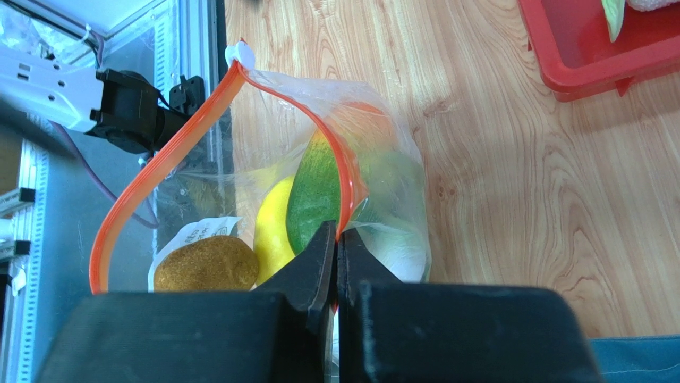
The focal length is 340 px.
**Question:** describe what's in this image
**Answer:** A wrist camera view of a dark gripper at the orange-edged opening of a clear bag with a mango-like item, a yellow item and a brown item in it, on a wood-grain table with part of a red bin at the top right.

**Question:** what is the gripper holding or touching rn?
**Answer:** looks like the orange edge of the clear bag

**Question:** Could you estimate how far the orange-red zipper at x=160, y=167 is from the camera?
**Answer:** 0.18 meters

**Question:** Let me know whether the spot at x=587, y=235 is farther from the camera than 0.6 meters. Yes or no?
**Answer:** no

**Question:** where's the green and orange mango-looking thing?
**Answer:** It's inside the clear plastic bag, next to the yellow item.

